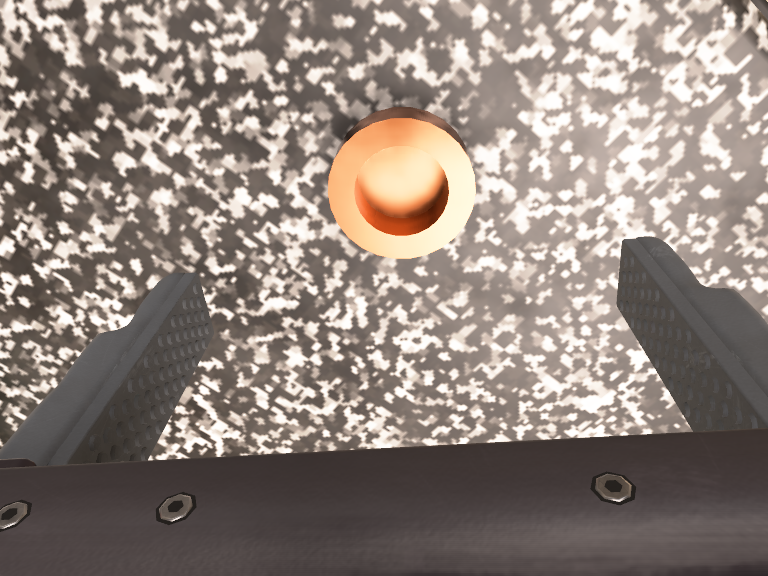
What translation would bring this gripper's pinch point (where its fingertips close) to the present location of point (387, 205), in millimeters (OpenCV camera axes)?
(-5, -34, 88)

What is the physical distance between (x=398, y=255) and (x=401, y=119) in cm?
5.4

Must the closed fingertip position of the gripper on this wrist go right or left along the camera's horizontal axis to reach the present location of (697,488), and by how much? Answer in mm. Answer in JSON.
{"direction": "right", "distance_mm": 28}

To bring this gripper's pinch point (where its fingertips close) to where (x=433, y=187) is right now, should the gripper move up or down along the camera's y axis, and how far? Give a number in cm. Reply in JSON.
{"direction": "up", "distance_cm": 4.1}

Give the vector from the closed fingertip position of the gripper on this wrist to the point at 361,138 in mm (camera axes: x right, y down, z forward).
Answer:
(-14, -54, 57)

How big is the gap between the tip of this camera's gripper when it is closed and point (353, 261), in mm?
103

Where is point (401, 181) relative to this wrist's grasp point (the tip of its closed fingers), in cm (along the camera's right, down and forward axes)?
(0.1, -4.3, 8.3)

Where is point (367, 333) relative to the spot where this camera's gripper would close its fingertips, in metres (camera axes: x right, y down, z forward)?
(-0.014, 0.021, 0.119)

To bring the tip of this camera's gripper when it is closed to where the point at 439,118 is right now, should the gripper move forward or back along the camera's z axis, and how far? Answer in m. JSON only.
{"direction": "forward", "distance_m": 0.068}

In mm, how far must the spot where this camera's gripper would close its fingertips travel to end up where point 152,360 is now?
67

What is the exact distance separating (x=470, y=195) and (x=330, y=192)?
5.3cm

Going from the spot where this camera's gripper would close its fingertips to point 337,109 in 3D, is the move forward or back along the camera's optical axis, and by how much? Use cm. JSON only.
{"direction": "forward", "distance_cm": 7.0}

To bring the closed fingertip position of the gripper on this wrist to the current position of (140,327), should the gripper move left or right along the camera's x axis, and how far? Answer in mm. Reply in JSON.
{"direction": "left", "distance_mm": 61}

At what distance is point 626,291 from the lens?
152 mm

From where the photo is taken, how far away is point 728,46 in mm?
218

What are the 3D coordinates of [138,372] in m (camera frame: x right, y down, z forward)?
(-0.051, 0.018, 0.127)

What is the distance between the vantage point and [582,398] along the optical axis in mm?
296

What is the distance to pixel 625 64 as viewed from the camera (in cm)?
22.2

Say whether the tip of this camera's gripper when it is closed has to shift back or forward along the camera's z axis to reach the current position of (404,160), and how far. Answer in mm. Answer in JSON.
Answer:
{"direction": "forward", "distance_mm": 78}

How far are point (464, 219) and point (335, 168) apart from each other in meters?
0.053
